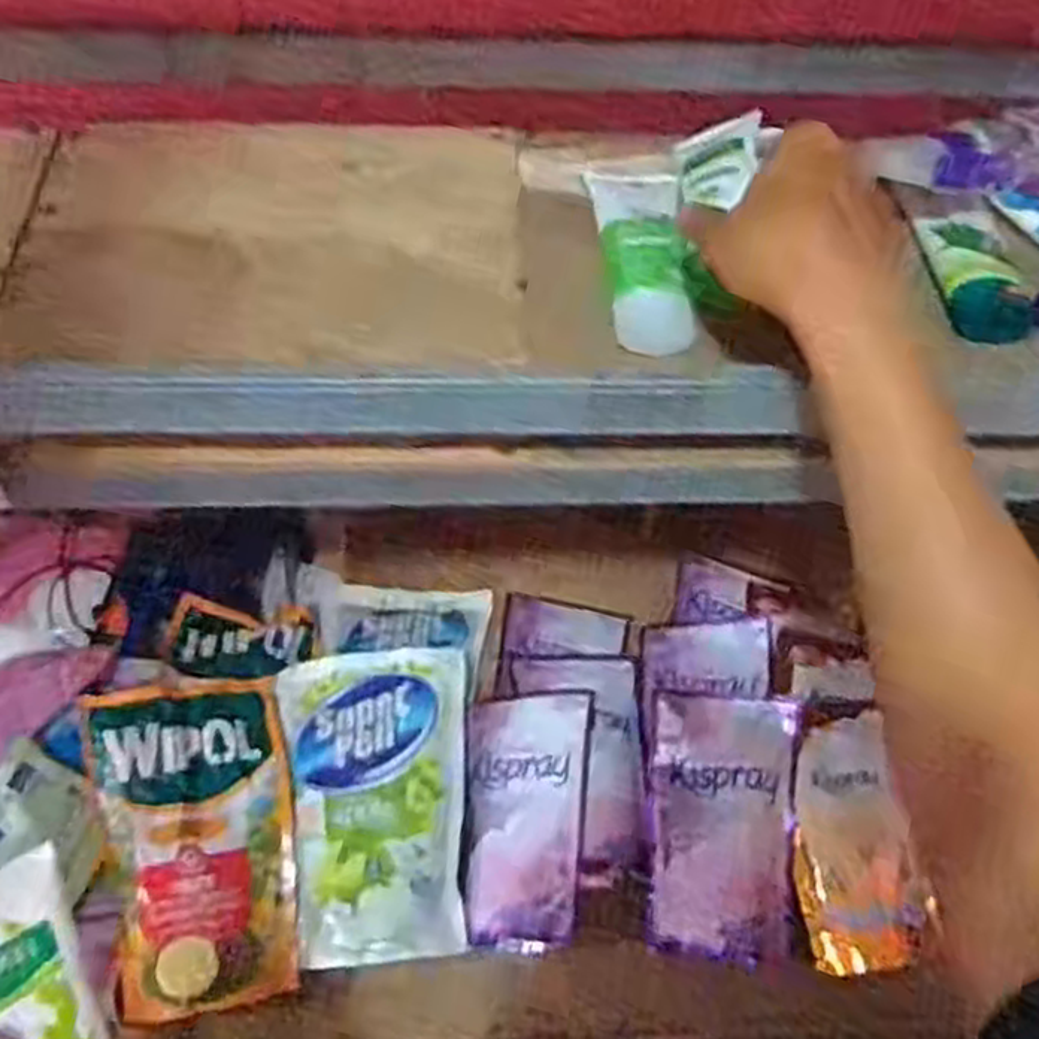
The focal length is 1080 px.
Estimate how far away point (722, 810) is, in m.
0.815
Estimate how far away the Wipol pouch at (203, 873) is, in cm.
78.8
